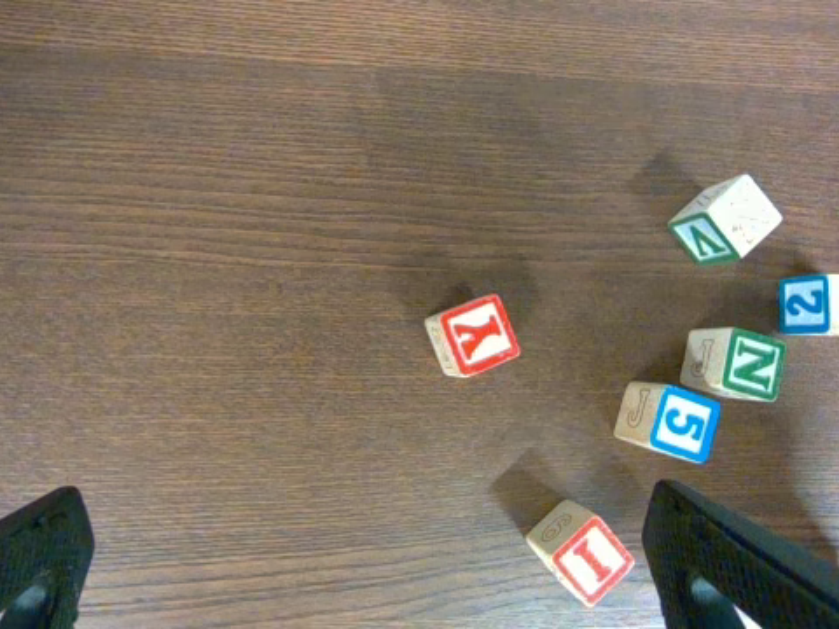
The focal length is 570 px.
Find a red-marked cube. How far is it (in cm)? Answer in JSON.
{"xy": [472, 339], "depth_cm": 25.1}
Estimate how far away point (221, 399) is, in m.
0.269
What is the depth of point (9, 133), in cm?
26.7
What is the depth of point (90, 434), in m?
0.261
